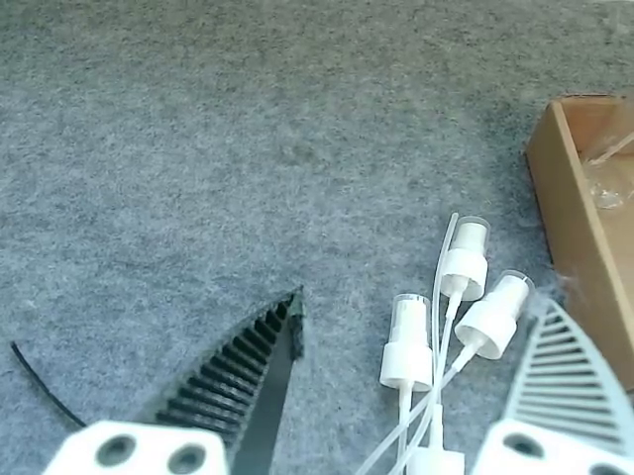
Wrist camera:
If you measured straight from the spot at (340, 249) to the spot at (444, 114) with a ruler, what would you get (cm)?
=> 12.2 centimeters.
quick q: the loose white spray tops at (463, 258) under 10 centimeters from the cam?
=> No.
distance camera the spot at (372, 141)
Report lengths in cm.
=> 27.9 centimeters.
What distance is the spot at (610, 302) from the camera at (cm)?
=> 18.8 centimeters.
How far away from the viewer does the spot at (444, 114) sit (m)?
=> 0.291 meters.
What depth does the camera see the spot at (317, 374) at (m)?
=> 0.208 meters.
